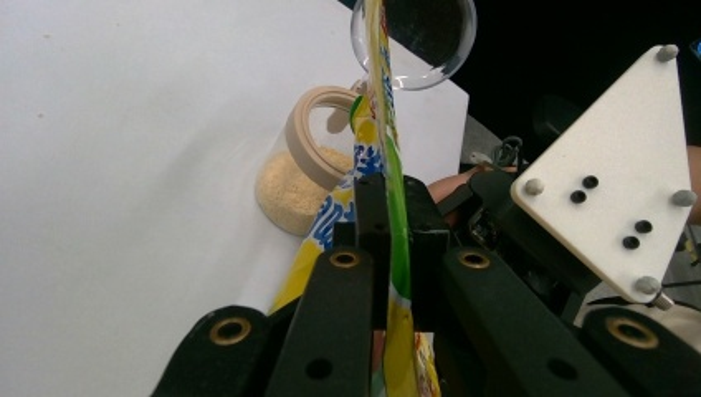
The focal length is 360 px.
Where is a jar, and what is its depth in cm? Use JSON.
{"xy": [308, 162], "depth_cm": 21.9}
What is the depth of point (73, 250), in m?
0.213
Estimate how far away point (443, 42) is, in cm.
23.7
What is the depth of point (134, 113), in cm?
26.9
